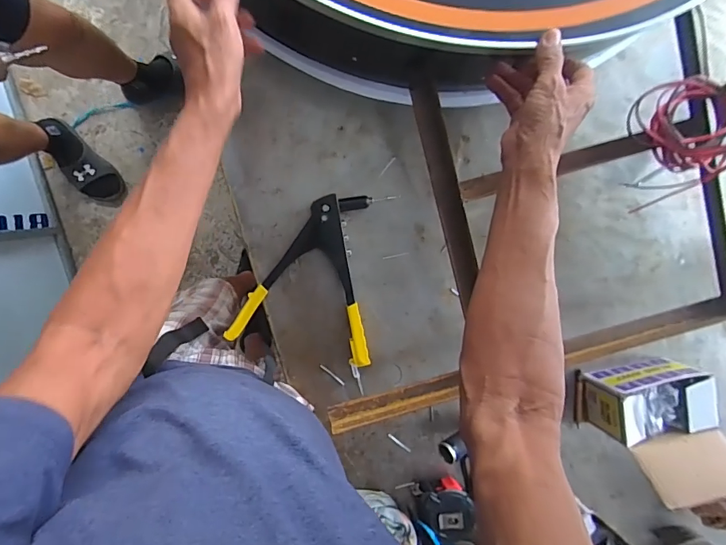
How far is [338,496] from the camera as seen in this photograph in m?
0.332

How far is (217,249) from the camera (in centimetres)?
128.8

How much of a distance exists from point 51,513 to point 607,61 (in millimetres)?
777

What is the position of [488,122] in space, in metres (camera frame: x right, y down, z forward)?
(0.166, -0.202, 0.601)

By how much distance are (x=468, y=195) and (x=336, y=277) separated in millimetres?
198

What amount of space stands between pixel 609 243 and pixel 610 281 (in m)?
0.057

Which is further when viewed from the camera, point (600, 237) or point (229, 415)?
point (600, 237)

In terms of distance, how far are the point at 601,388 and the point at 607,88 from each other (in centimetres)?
41.8

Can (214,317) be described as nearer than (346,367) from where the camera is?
No

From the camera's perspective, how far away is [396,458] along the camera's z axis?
643 millimetres

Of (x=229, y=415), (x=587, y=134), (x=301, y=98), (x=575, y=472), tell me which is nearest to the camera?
(x=229, y=415)

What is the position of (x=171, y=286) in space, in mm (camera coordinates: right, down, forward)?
(-167, 12, 359)

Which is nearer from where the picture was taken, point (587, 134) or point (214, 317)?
point (587, 134)

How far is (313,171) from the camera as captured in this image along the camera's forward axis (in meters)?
0.581

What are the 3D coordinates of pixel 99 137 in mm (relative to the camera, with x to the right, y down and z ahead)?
(-780, -397, 1195)

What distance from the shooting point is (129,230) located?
0.331 meters

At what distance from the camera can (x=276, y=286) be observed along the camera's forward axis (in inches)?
23.23

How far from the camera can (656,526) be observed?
71.6 cm

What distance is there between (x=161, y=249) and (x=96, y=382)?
11.5cm

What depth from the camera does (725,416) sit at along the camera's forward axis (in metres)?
0.765

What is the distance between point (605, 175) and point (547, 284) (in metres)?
0.331

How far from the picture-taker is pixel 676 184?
595 mm

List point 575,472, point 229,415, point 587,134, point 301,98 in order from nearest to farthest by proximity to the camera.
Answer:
point 229,415, point 301,98, point 587,134, point 575,472
